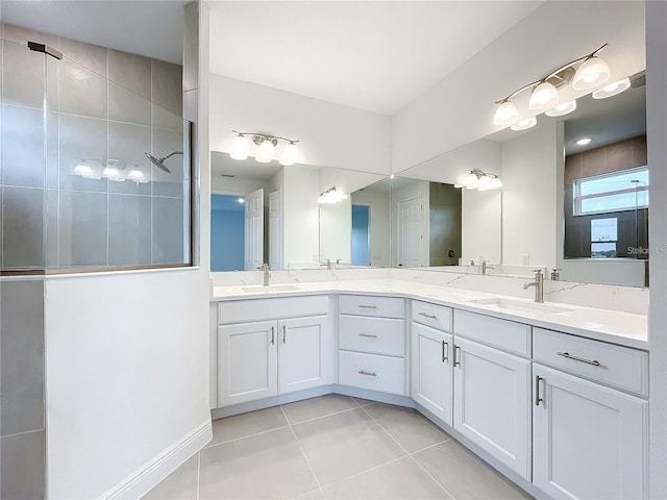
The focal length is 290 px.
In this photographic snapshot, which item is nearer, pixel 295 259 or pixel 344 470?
pixel 344 470

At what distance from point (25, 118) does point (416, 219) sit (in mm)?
2635

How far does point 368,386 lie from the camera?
2176mm

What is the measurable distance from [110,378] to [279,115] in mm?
2289

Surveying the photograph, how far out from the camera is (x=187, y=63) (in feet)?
5.78

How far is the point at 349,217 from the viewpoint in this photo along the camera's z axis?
9.64ft

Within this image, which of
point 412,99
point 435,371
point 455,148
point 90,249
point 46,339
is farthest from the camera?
point 412,99

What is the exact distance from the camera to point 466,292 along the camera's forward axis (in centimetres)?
218

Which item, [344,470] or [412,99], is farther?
[412,99]

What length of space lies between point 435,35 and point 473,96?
0.52 metres

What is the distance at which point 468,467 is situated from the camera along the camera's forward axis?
151 cm

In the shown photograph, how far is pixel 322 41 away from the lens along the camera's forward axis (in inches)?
81.1

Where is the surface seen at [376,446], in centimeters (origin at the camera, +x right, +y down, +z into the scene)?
(25, 113, 168)

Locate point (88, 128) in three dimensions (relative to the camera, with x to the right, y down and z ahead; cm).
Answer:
(-144, -71, 171)

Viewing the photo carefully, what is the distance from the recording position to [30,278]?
1.04 meters

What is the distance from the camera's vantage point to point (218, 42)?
2.05 meters

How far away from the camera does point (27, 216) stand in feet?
3.72

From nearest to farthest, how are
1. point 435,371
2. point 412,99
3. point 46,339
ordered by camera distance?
point 46,339 → point 435,371 → point 412,99

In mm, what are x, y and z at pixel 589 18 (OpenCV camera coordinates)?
(1347, -1221, 1541)

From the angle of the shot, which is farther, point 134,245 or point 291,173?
point 291,173

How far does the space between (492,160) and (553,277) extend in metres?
0.90

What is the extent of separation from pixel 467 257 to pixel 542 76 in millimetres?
1257

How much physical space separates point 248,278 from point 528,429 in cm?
205
